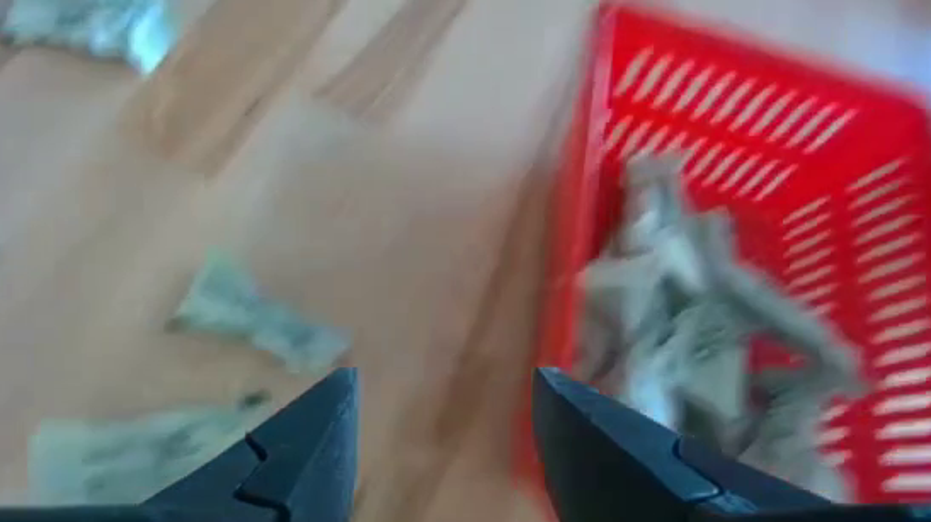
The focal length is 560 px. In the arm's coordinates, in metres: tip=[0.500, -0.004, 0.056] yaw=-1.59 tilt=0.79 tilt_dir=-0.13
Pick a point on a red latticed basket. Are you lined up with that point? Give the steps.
Red latticed basket: pixel (807, 143)
Going straight down, the gripper lands at: (416, 450)
Error right in the image: about 0.131 m
Error up in the image: about 0.101 m
Image right, in the arm's axes = (cos(yaw), sin(yaw)) = (cos(-1.59), sin(-1.59)) = (-0.019, -1.000)
Image up, in the arm's axes = (-sin(yaw), cos(yaw)) = (1.000, -0.019)
Move = error right * image right + error up * image up = 0.131 * (-0.019, -1.000) + 0.101 * (1.000, -0.019) = (0.099, -0.133) m
New position = tip + move = (0.500, -0.004) + (0.099, -0.133) = (0.599, -0.137) m
Length of the move = sqrt(0.099^2 + (-0.133)^2) = 0.166 m
Lined up (within 0.02 m)? 0.166 >= 0.02, so no
